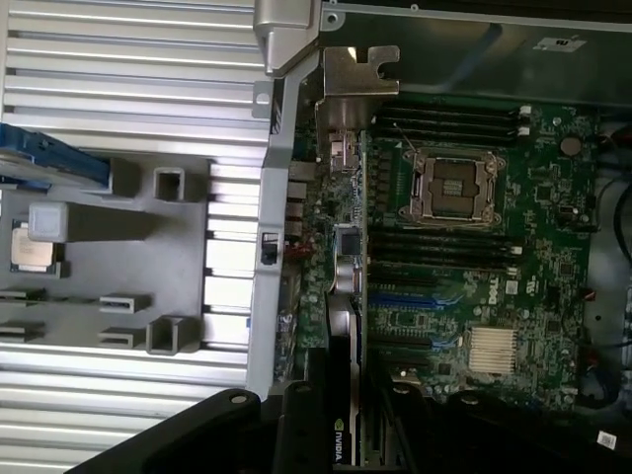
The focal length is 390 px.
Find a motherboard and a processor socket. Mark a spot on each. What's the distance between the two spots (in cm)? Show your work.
Motherboard: pixel (479, 197), depth ≈ 38.0 cm
Processor socket: pixel (452, 190), depth ≈ 38.3 cm
Gap in the image plane ≈ 2.6 cm
Depth gap = 38.3 - 38.0 = 0.3 cm
Total distance = sqrt(gap in the image plane^2 + depth gap^2) = sqrt(2.6^2 + 0.3^2) = 2.6 cm
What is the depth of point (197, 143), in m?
0.410
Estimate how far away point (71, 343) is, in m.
0.409
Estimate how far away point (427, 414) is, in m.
0.098
